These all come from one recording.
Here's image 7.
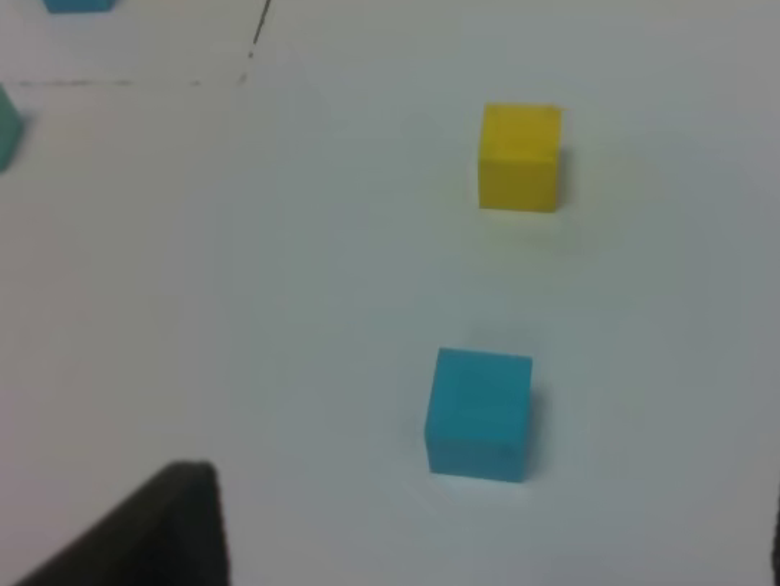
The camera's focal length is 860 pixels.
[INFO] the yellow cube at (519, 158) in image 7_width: 3.9 cm.
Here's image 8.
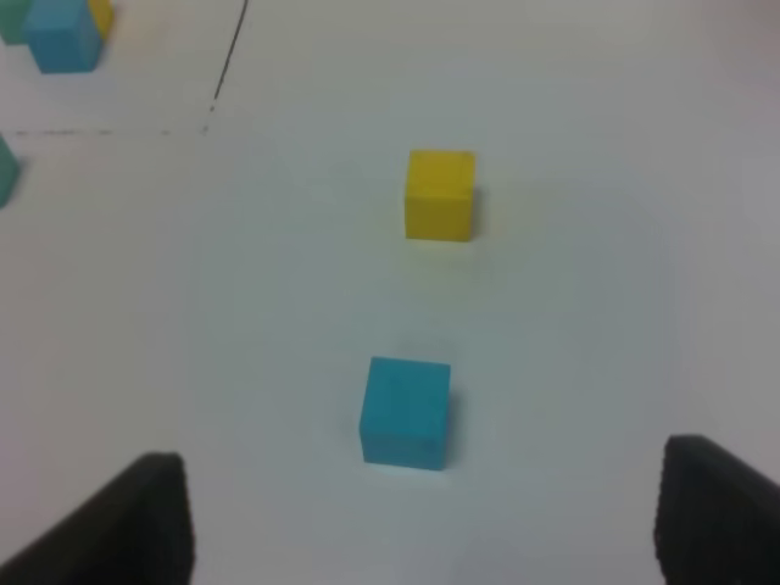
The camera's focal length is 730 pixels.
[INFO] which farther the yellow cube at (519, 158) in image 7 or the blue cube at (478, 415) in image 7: The yellow cube.
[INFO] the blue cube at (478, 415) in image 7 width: 4.0 cm.
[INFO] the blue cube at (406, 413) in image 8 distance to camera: 34.1 cm.
